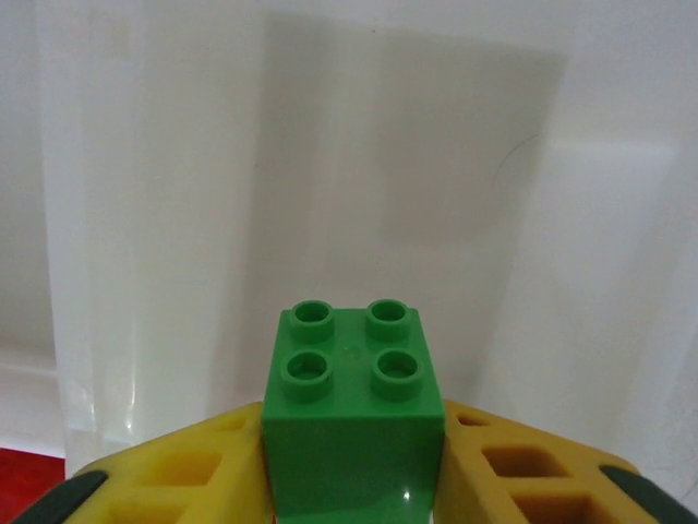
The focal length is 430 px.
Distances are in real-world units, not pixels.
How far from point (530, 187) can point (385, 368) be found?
0.321ft

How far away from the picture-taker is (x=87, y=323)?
0.299 ft

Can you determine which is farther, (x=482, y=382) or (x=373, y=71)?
(x=482, y=382)

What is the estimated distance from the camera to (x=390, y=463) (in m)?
0.078

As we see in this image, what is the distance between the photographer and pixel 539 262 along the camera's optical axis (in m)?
0.157

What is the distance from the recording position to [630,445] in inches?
6.92

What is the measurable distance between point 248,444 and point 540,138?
13.0 cm

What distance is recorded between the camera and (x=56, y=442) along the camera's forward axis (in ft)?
0.516

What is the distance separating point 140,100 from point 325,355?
124 millimetres

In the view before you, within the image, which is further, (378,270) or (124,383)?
(124,383)

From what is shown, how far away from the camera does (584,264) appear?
0.156m

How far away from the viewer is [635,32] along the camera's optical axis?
13.4 cm

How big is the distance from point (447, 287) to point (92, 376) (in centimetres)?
11.6

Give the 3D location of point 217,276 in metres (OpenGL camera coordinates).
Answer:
(-0.049, -0.005, -0.166)

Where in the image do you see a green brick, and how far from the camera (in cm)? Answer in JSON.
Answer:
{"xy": [354, 420], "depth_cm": 7.3}

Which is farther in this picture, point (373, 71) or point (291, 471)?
point (373, 71)

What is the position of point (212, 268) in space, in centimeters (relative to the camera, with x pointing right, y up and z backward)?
(-5.1, -0.2, -16.6)

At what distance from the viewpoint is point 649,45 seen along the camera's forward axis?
134mm
